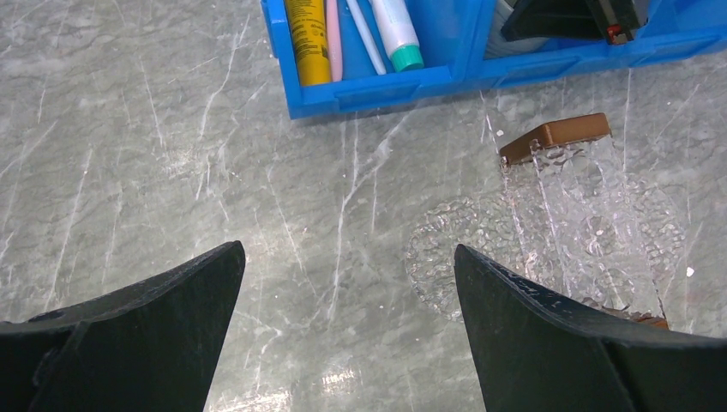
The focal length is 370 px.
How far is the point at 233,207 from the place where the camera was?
1.100 feet

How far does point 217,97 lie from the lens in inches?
13.64

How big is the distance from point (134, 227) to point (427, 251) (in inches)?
10.42

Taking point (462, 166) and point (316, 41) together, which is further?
point (462, 166)

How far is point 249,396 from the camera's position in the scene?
1.040 ft

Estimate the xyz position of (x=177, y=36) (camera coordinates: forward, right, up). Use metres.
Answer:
(0.349, -0.177, 0.164)

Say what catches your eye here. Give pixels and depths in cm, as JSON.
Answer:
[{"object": "pale toothbrush", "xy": [365, 39], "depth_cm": 35.4}, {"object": "pinkish toothbrush", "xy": [333, 39], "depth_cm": 35.3}, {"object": "teal cap", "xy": [407, 58], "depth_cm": 33.5}, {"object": "yellow-orange toothpaste tube", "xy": [307, 39], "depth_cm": 33.1}, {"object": "tray", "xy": [557, 223], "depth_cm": 36.7}]

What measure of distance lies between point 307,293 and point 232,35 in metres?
0.256

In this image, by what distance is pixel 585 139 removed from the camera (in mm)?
302

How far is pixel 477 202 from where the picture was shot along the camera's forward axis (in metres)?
0.362

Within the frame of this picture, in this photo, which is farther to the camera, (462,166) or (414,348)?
(462,166)

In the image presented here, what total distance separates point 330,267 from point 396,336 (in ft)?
0.285

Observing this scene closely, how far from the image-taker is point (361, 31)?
1.165 ft

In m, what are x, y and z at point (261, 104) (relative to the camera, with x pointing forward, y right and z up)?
(0.350, -0.096, 0.099)

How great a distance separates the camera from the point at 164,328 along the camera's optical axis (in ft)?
0.300

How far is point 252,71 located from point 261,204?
0.129 m

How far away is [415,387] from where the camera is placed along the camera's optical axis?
1.095 feet

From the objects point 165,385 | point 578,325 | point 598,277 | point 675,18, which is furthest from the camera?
point 675,18
